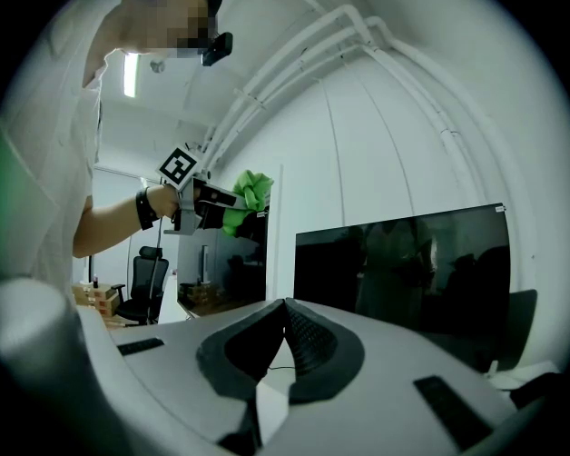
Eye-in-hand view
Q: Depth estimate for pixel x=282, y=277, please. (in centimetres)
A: I'd estimate 82.9cm.
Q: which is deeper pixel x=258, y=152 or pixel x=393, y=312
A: My answer is pixel x=258, y=152.
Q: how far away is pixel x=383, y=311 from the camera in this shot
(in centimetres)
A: I'd estimate 25.1cm.
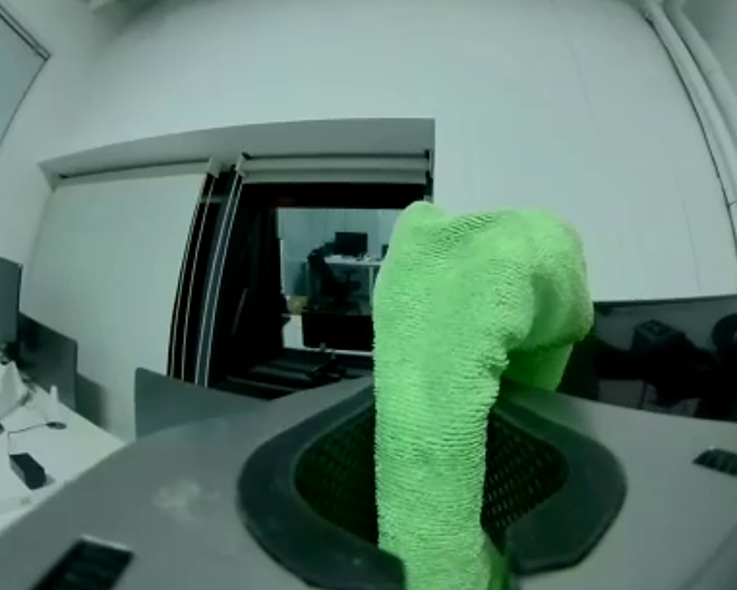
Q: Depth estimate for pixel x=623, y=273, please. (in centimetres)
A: I'd estimate 59.9cm.
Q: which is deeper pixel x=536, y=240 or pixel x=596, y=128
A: My answer is pixel x=596, y=128.
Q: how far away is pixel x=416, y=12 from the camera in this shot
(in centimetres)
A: I'd estimate 77.6cm.
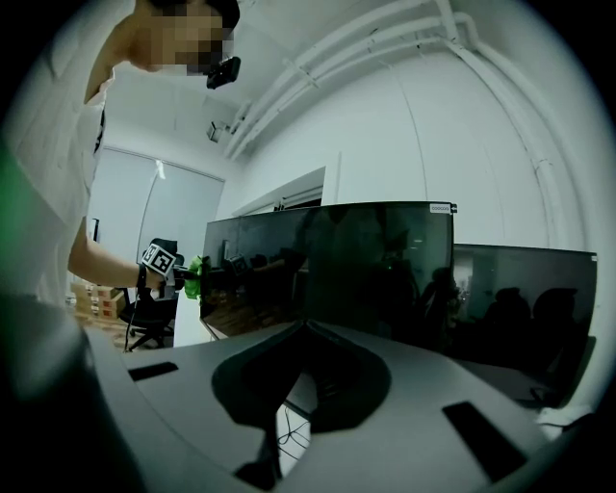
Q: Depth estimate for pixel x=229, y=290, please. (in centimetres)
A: I'd estimate 30.0cm.
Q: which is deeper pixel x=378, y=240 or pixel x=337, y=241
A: My answer is pixel x=337, y=241.
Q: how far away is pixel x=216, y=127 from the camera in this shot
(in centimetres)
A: I'd estimate 175.6cm.
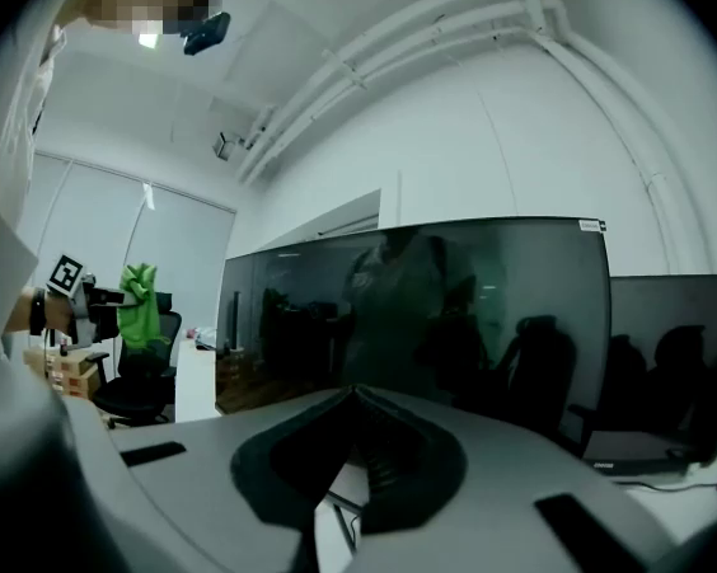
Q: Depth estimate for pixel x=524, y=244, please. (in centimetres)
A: I'd estimate 12.6cm.
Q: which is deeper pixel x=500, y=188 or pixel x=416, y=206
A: My answer is pixel x=416, y=206.
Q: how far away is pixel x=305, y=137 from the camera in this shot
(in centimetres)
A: I'd estimate 187.1cm.
